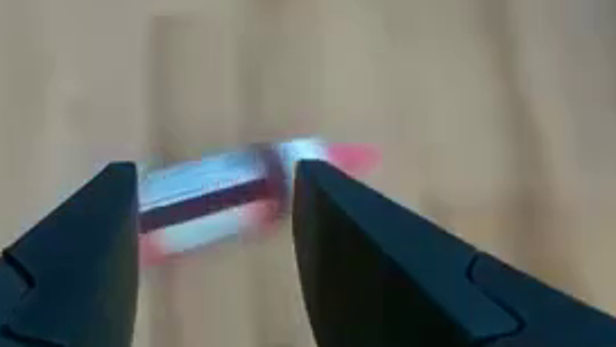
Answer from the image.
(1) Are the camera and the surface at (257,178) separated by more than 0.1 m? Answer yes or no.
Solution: Yes
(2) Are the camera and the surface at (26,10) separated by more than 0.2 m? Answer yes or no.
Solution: Yes
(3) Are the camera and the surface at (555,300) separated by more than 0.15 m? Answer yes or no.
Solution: No
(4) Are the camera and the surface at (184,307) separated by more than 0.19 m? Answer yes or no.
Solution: Yes
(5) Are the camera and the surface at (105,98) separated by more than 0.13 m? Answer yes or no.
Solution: Yes
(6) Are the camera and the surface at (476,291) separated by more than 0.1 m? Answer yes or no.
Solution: No
